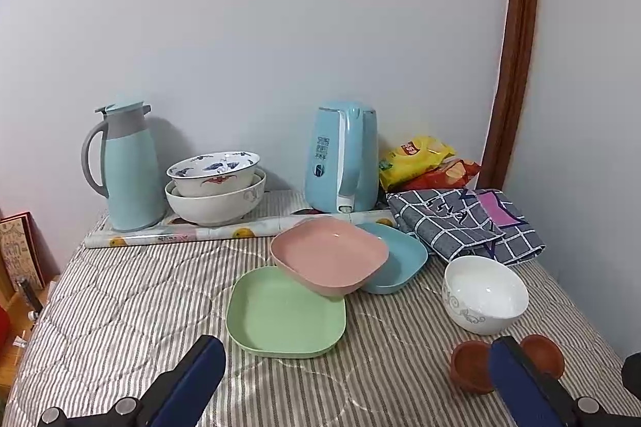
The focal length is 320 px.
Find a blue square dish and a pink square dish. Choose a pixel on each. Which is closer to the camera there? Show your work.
Blue square dish: at (407, 251), depth ≈ 50.2 cm
Pink square dish: at (327, 254), depth ≈ 44.6 cm
Depths: 44.6 < 50.2
Closer to the camera: pink square dish
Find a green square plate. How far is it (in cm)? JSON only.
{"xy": [275, 316], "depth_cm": 38.1}
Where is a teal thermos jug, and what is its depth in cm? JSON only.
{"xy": [130, 185], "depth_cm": 45.2}
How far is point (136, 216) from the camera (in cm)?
48.2
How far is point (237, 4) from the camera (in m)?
0.443
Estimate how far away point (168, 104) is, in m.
0.510
